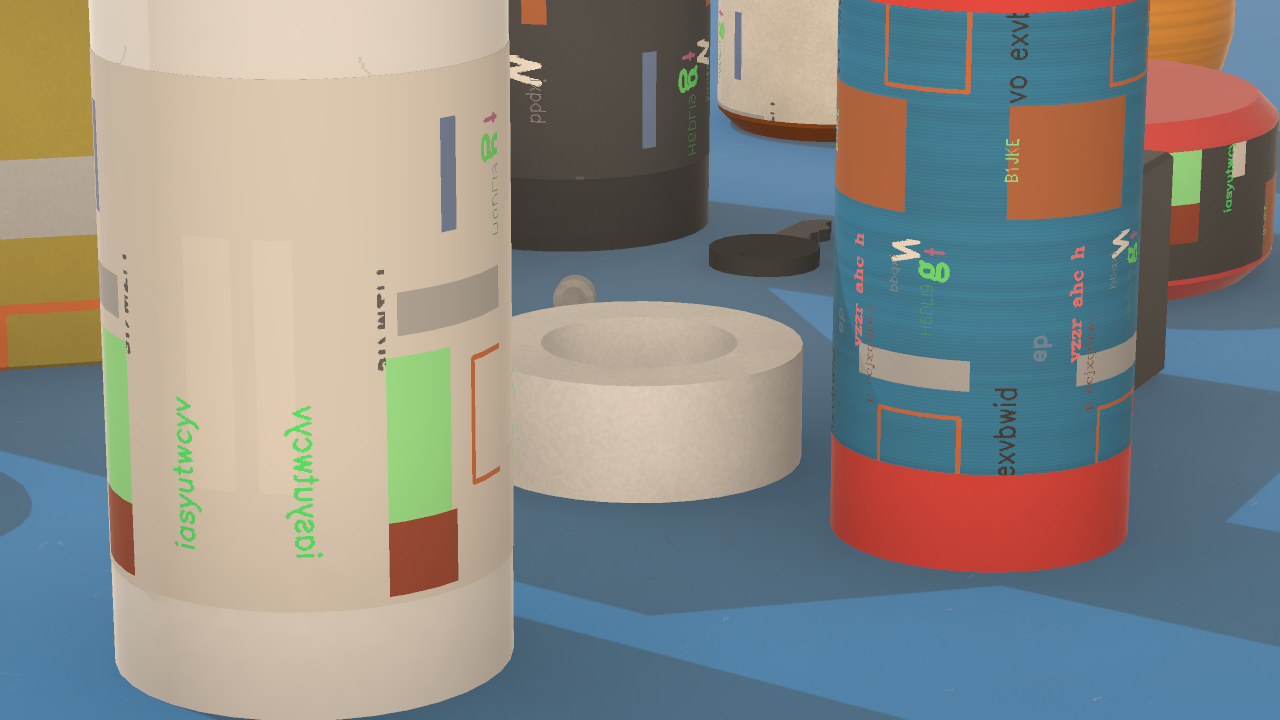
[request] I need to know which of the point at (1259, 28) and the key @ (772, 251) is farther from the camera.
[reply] The point at (1259, 28) is the farther one.
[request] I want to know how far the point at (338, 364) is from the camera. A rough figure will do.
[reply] Maybe 44 cm.
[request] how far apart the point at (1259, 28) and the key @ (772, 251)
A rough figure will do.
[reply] Estimated: 31 cm.
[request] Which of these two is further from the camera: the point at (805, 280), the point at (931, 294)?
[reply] The point at (805, 280), I'd say.
